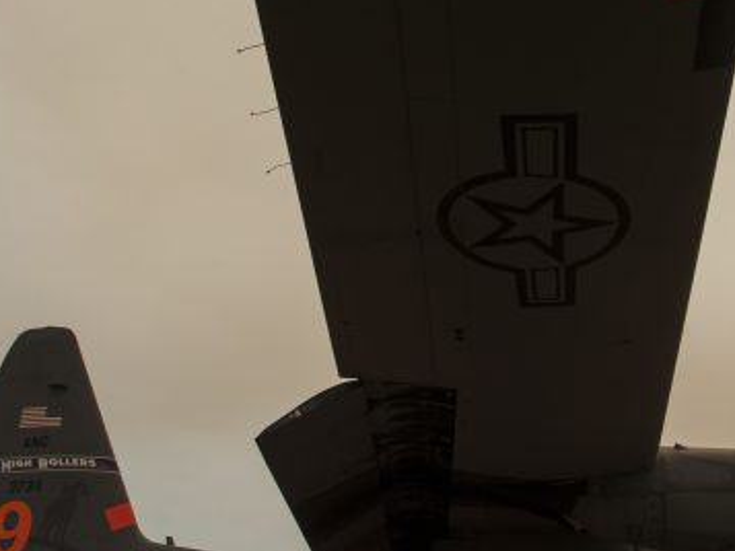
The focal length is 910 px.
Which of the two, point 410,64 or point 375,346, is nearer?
point 410,64

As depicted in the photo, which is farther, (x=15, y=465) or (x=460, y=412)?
(x=15, y=465)

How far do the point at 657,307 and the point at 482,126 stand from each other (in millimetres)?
2007

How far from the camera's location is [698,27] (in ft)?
13.3

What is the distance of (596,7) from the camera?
160 inches

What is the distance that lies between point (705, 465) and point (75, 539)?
1270 centimetres

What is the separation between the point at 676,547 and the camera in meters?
8.32

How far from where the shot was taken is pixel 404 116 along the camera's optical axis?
470 centimetres

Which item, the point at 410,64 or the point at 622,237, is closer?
the point at 410,64

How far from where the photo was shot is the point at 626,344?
6281mm

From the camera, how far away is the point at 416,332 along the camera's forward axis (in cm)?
636

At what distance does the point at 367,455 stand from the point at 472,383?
1957 mm

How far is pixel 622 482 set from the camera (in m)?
8.28

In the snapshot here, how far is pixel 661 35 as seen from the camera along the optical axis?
4135mm

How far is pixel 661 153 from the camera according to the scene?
474 centimetres

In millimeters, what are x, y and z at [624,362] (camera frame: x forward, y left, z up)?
(6496, -1909, -643)

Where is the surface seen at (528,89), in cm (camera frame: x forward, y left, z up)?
(451, -81, 92)

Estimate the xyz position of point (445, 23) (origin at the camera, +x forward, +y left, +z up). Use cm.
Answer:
(422, -37, 114)

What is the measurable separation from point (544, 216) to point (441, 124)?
3.09 ft

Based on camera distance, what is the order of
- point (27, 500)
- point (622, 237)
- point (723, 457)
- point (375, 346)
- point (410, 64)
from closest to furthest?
point (410, 64)
point (622, 237)
point (375, 346)
point (723, 457)
point (27, 500)

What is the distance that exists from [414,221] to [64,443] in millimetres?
14270

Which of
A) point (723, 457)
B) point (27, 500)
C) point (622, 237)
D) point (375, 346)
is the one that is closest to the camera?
point (622, 237)

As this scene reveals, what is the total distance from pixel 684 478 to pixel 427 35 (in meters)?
5.75
